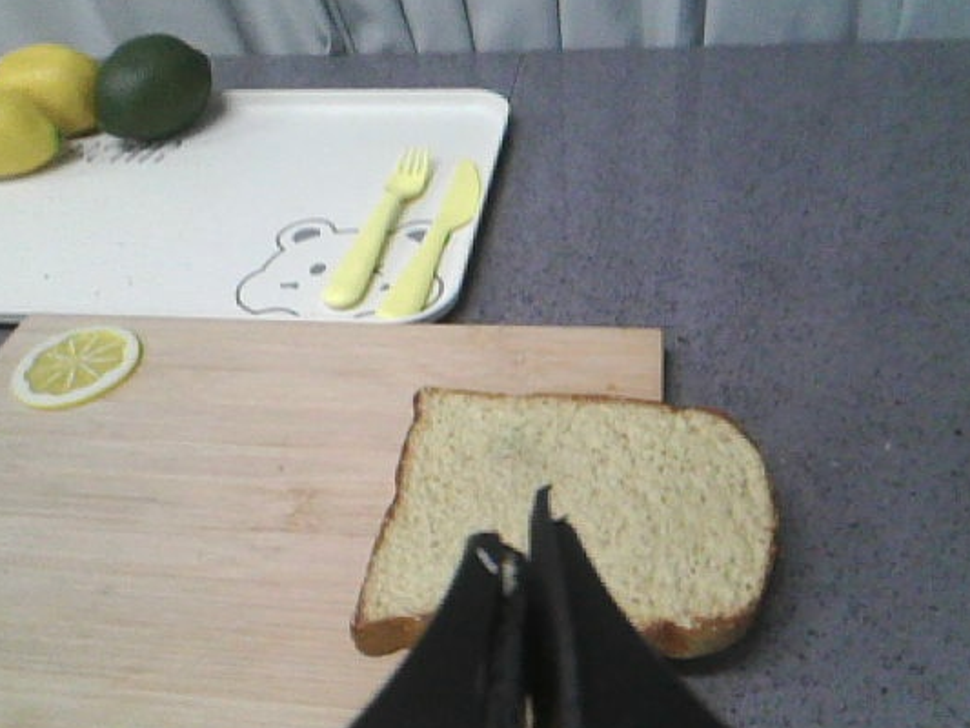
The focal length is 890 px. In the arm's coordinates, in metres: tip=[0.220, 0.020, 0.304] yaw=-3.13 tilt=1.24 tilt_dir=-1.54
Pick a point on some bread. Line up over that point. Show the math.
Bread: at (661, 486)
Spot straight below the gripper: below the image
Gap right in the image ≈ 0.039 m
Gap up in the image ≈ 0.154 m
Image right, in the arm's axes = (cos(yaw), sin(yaw)) = (cos(-3.13), sin(-3.13)) = (-1.000, -0.012)
Image up, in the arm's axes = (-sin(yaw), cos(yaw)) = (0.012, -1.000)
Move = gap right * image right + gap up * image up = 0.039 * (-1.000, -0.012) + 0.154 * (0.012, -1.000) = (-0.037, -0.154) m
New position = tip + move = (0.220, 0.020) + (-0.037, -0.154) = (0.183, -0.134) m
Distance to move = sqrt((-0.037)^2 + (-0.154)^2) = 0.158 m
Lined up before the move (within 0.02 m)? 0.158 >= 0.02, so no
